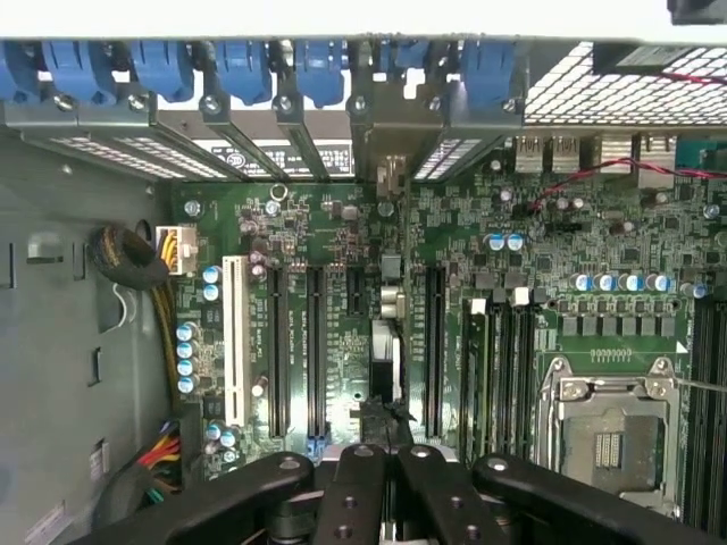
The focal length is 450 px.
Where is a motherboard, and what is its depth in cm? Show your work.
Pixel: (493, 301)
Edge pixels: (177, 302), (719, 333)
Apparent span = √((719 − 177)² + (333 − 302)²) = 543 px
True span ≈ 28.6 cm
Distance = focal length × true span / apparent span = 450 × 28.6 / 543 = 23.7 cm
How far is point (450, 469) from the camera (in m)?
0.099
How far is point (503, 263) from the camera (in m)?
0.233
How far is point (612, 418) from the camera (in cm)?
23.6
